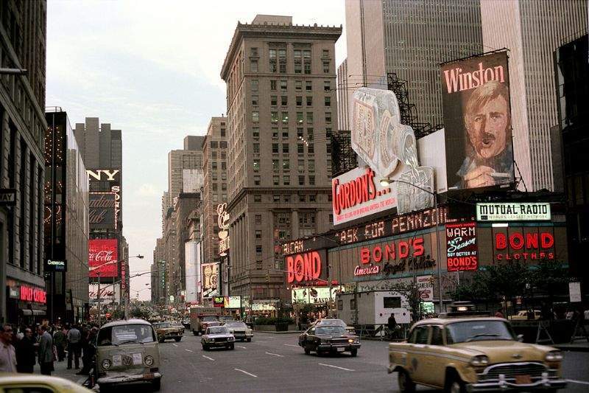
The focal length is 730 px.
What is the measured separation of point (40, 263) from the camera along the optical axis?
195ft

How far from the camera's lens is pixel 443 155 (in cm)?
7344

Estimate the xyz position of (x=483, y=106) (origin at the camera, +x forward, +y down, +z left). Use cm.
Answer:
(6675, -824, -1732)

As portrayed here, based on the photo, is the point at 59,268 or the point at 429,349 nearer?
the point at 429,349

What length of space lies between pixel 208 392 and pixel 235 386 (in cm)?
128

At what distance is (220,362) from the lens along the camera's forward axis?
3161 centimetres

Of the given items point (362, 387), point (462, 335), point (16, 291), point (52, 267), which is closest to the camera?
point (462, 335)

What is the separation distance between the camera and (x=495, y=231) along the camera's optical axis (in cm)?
7019

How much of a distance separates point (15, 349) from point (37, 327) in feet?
60.7

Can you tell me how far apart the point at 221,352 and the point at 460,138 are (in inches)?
1464

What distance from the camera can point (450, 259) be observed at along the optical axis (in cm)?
6956

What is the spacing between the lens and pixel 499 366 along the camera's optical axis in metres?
13.4

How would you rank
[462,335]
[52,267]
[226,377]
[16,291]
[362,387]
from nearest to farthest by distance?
[462,335]
[362,387]
[226,377]
[16,291]
[52,267]

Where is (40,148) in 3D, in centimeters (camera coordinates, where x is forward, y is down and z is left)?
(6019, -396, 2098)

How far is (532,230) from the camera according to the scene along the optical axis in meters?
71.0

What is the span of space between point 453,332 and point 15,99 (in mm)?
38829

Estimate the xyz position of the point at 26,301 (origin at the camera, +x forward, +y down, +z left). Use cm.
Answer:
(5119, 741, 1883)

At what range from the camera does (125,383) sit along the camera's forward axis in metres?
20.9

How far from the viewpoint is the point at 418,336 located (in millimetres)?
16484

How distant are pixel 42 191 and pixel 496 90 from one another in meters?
40.5

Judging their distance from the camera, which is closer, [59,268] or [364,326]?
[364,326]

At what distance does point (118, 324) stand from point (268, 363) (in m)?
9.40

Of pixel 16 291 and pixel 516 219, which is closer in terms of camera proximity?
pixel 16 291
